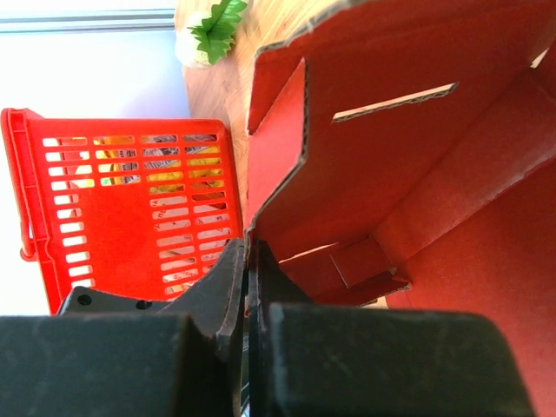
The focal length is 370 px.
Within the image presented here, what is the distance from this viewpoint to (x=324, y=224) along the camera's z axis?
175mm

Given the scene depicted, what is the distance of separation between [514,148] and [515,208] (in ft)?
0.08

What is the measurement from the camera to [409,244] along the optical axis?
0.20m

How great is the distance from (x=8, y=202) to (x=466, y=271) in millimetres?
772

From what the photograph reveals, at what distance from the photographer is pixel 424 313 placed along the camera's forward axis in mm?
36

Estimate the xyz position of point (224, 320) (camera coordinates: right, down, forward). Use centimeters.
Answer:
(-1.1, 2.2, 7.3)

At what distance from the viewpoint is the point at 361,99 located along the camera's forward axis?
4.17 inches

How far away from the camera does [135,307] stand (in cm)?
20.5

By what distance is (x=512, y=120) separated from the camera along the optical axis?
142 mm

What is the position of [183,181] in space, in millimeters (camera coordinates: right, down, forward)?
(-114, -33, 440)

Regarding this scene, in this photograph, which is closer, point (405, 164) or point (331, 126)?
point (331, 126)

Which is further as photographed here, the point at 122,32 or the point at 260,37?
the point at 122,32

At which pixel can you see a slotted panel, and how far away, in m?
[403, 130], 0.131 m

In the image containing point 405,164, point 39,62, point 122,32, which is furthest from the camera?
point 122,32

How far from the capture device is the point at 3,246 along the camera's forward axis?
2.158 feet

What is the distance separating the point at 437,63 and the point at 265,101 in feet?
0.16

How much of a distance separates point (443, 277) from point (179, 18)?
0.67 meters

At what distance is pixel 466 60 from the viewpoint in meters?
0.11
